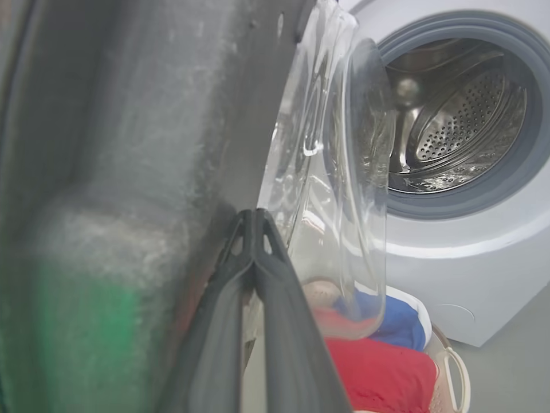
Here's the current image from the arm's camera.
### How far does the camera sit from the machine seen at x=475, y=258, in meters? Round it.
0.54 m

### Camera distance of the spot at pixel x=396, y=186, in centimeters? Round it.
56 cm

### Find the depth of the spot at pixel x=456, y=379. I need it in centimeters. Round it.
47 cm

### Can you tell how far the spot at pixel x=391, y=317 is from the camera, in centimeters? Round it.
55 cm

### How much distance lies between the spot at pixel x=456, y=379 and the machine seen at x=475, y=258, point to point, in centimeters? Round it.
22 cm

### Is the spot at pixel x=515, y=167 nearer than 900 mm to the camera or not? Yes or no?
Yes

